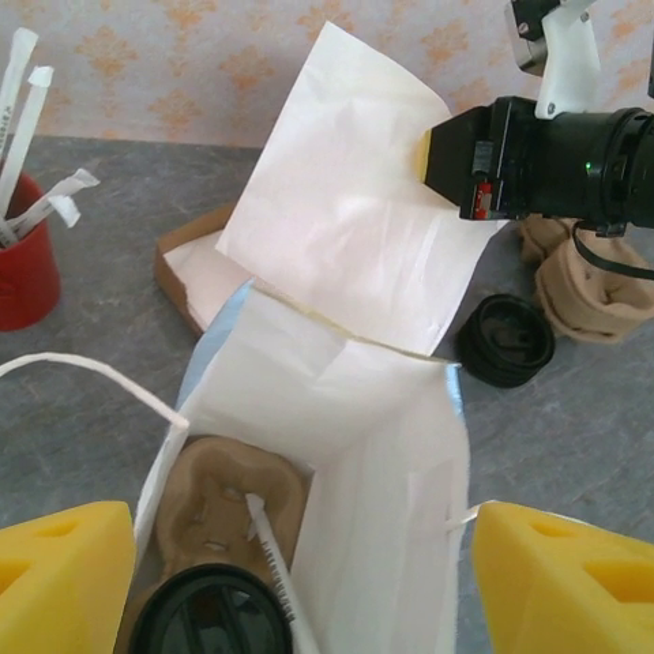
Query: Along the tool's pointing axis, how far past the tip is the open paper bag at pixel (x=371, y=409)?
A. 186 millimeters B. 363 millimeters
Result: A.
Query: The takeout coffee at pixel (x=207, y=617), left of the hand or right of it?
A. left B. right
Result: A.
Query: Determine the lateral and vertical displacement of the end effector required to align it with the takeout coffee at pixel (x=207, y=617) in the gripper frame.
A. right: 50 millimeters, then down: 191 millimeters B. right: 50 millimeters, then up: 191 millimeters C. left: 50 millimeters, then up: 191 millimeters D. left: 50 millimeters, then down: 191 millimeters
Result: D.
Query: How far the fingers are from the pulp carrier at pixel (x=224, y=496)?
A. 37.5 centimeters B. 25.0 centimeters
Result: A.
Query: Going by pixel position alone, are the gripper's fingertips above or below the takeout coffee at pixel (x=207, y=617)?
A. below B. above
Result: B.
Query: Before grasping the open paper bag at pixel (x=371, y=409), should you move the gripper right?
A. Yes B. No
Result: A.
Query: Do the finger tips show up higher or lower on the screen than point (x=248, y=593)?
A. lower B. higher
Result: B.
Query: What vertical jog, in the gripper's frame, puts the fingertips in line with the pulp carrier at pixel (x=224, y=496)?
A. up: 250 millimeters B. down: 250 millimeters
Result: B.
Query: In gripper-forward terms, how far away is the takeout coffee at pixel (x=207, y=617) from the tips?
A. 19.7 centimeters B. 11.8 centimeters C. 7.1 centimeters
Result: B.
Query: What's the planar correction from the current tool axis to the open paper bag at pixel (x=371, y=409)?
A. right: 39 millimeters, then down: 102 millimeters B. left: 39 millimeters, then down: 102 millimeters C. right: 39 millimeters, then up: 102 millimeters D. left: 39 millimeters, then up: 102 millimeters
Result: A.
